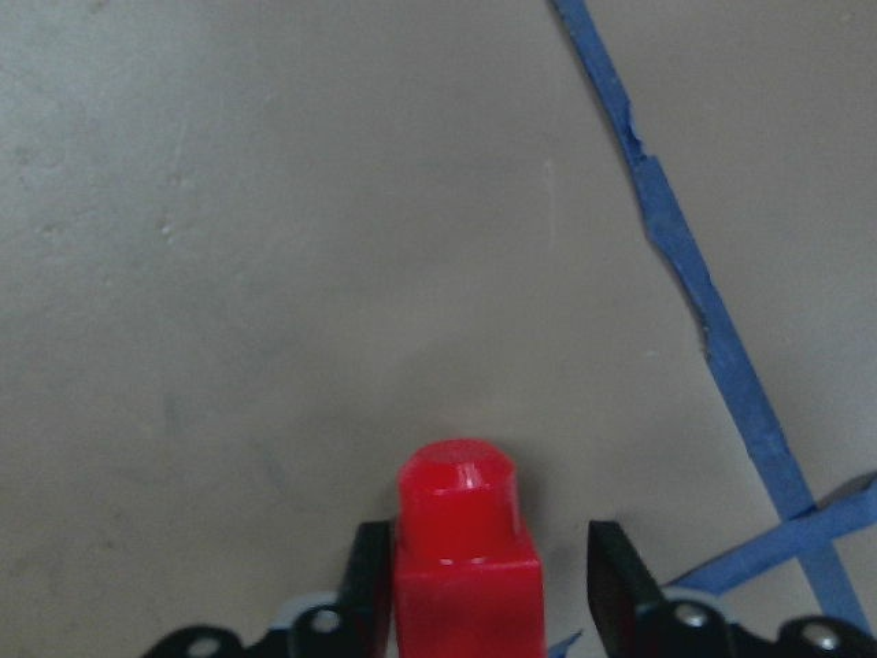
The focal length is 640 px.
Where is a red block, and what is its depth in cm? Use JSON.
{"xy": [467, 568], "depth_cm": 12.7}
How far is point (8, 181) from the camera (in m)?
0.14
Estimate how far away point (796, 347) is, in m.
0.15
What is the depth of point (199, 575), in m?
0.16
